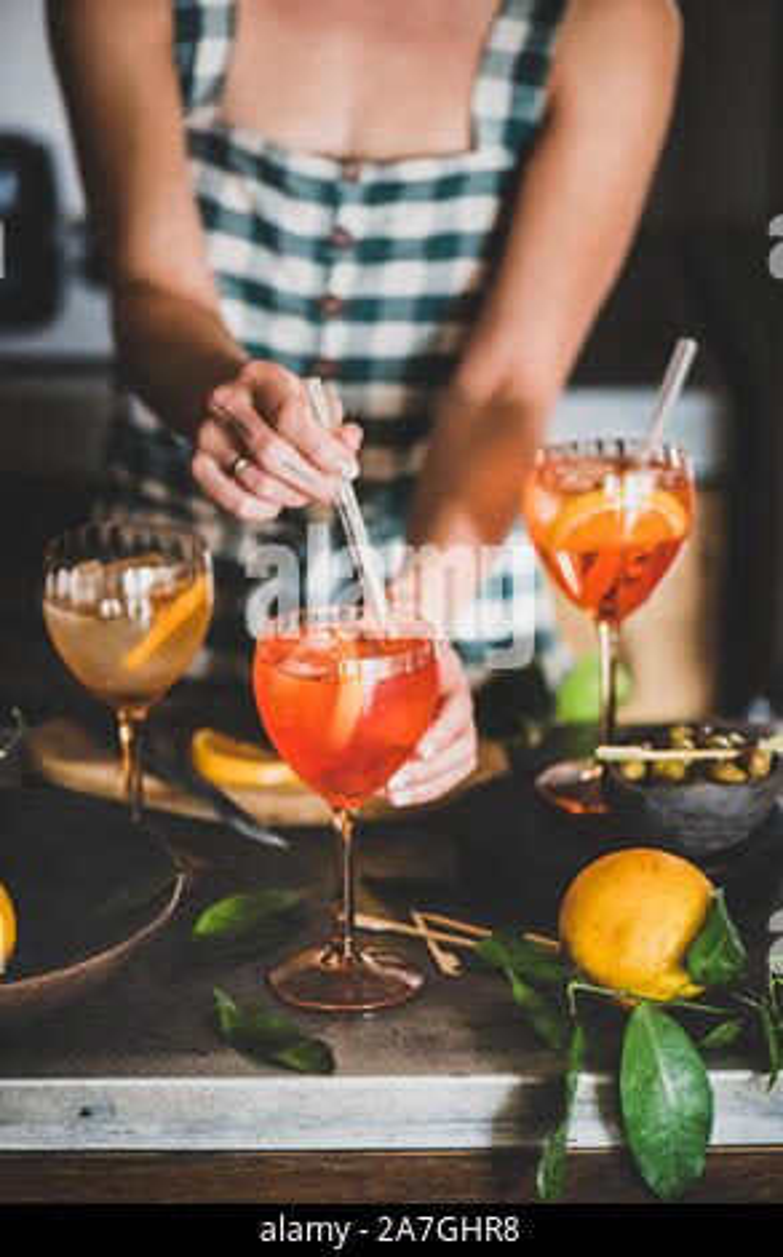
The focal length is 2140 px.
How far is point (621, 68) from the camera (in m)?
1.530
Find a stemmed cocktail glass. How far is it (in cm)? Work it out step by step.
Pixel: (346, 758)
Endpoints: (346, 608), (346, 1009)
Span in pixels = 1009 - 608 = 401 px
Real span ≈ 19.7 cm
Depth = focal length × real span / span in pixels = 2140 × 19.7 / 401 = 105.1 cm
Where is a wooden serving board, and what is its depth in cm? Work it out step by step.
Pixel: (265, 803)
Endpoints: (30, 760), (501, 771)
Span in pixels = √((501 - 30)² + (771 - 760)²) = 471 px
Real span ≈ 29.1 cm
Depth = focal length × real span / span in pixels = 2140 × 29.1 / 471 = 132.2 cm
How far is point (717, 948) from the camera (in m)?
0.988
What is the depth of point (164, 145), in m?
1.532
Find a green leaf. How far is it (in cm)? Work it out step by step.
Pixel: (664, 1100)
Endpoints: (648, 1004), (677, 1196)
Span in pixels = √((677 - 648)² + (1196 - 1004)²) = 194 px
Real span ≈ 8.7 cm
Depth = focal length × real span / span in pixels = 2140 × 8.7 / 194 = 96.0 cm
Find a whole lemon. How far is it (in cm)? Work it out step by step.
Pixel: (637, 921)
Endpoints: (613, 988), (661, 851)
Span in pixels = √((661 - 613)² + (988 - 851)²) = 145 px
Real span ≈ 6.8 cm
Depth = focal length × real span / span in pixels = 2140 × 6.8 / 145 = 100.4 cm
